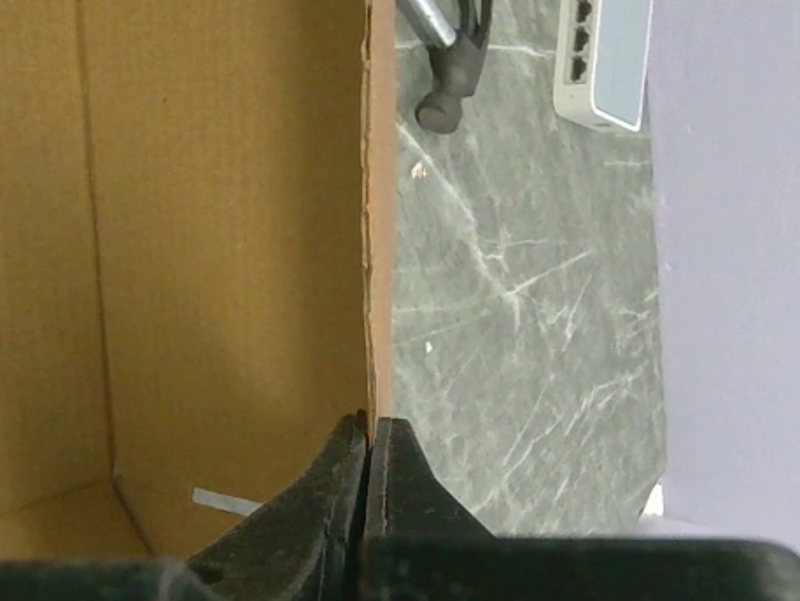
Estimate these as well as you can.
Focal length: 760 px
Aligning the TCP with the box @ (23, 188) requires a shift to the left.
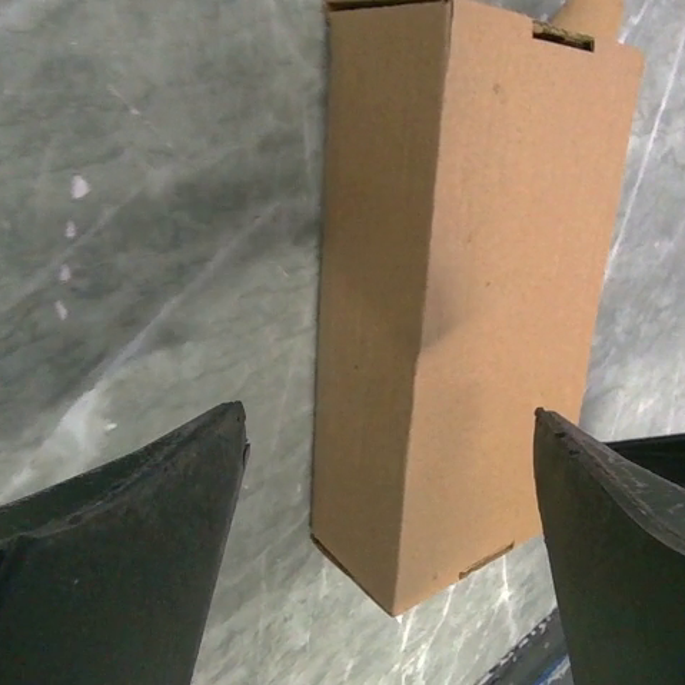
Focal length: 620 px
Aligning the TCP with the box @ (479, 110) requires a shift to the right.
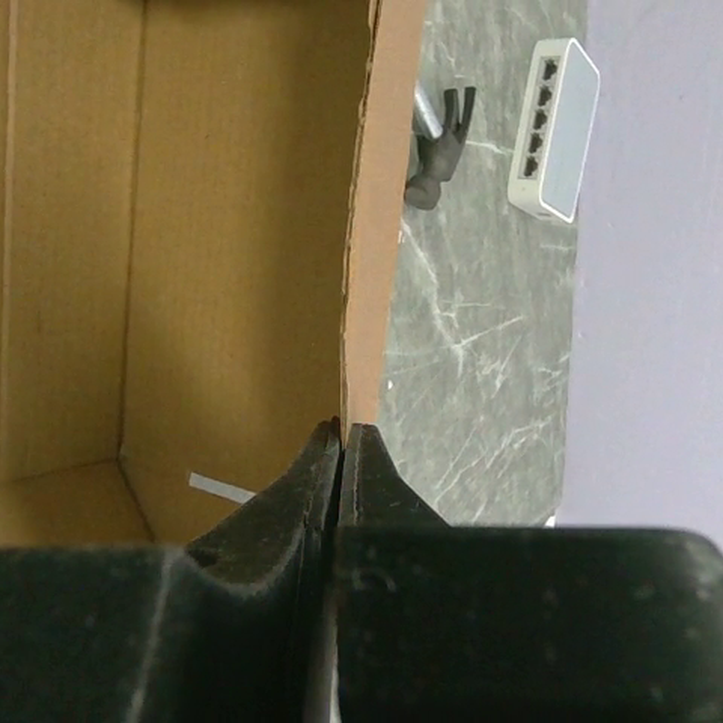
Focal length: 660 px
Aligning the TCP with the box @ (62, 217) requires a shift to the left.
